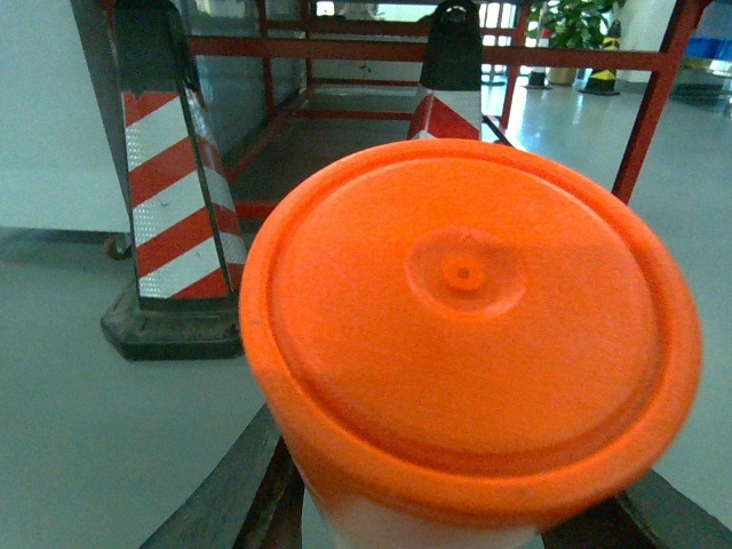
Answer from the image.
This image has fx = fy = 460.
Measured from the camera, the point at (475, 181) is 6.5 centimeters away.
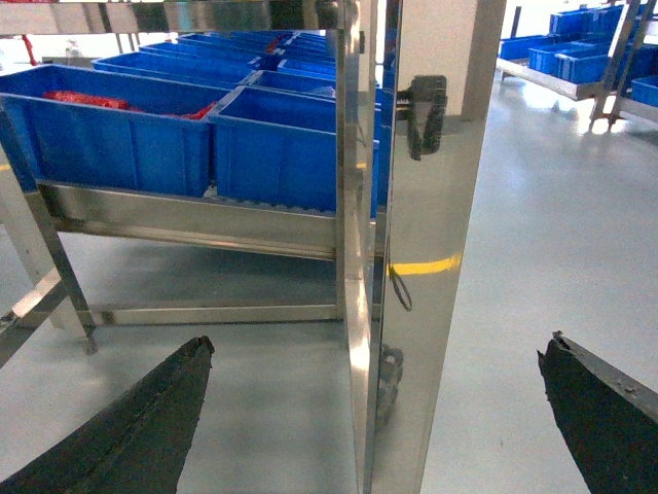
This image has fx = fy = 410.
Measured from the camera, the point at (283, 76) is 143.7 centimeters away.
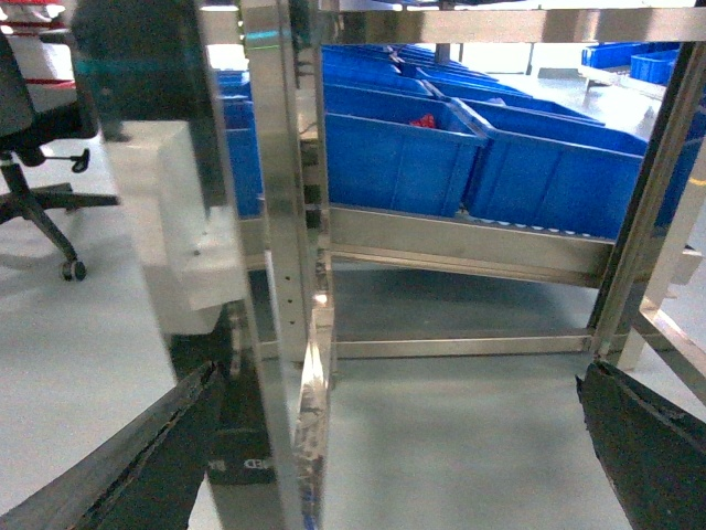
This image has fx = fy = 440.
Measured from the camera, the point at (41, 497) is 6.4 centimeters away.
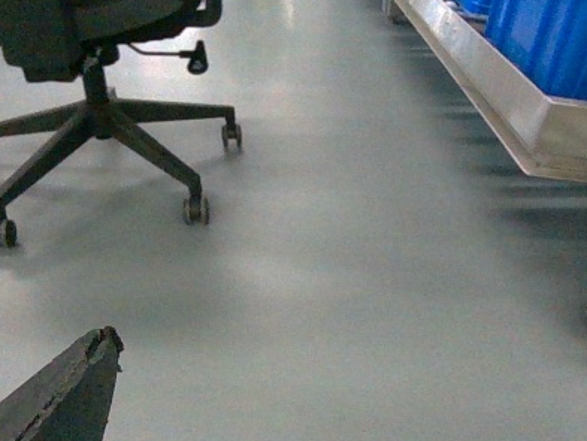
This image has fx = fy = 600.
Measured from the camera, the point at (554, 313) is 97.0 centimeters away.
